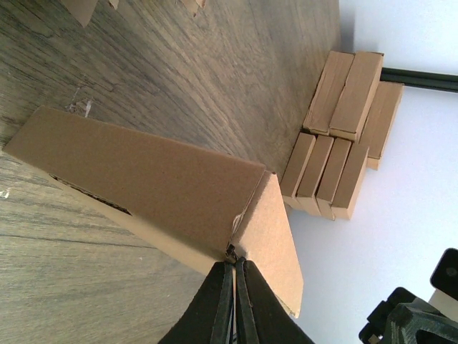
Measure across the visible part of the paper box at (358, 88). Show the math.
Real span ≈ 18.5 cm
Endpoints: (342, 138), (371, 53)
Apparent span = √((371 - 342)² + (138 - 53)²) = 90 px
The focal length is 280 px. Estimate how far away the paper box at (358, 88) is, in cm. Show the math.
Depth = focal length · real span / apparent span = 280 · 18.5 / 90 = 57.6 cm
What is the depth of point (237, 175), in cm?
9.2
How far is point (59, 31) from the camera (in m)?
0.144
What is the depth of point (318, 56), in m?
0.536
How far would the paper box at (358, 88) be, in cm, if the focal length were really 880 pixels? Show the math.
Depth = focal length · real span / apparent span = 880 · 18.5 / 90 = 180.9 cm
